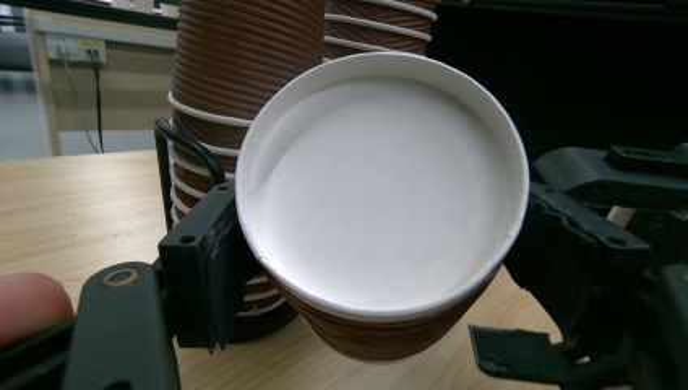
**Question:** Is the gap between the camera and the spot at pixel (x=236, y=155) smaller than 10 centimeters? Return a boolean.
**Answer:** false

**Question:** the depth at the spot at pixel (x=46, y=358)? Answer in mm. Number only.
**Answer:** 62

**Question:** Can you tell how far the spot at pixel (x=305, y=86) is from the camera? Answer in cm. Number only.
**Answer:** 9.6

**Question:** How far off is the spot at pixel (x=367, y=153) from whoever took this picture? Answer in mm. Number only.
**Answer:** 95

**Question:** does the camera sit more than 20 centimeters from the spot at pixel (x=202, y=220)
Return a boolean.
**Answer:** false

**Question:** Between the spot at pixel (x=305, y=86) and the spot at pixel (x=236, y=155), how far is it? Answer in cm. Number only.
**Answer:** 9.5

